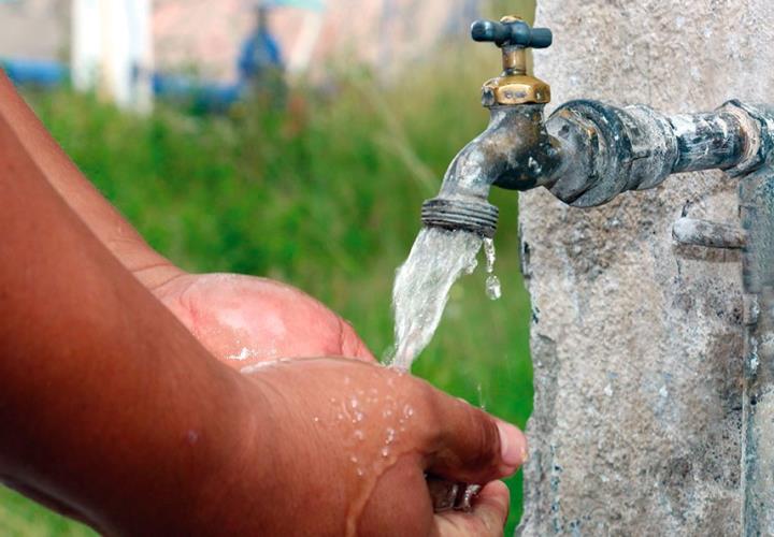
max dimension of the faucet handle at pixel (511, 33) = 0.05 m
camera-to-faucet spout distance = 1.16 m
the faucet spout overall length = 0.09 m
the horizontal metal pipe at pixel (706, 141) camera distance = 1.21 m
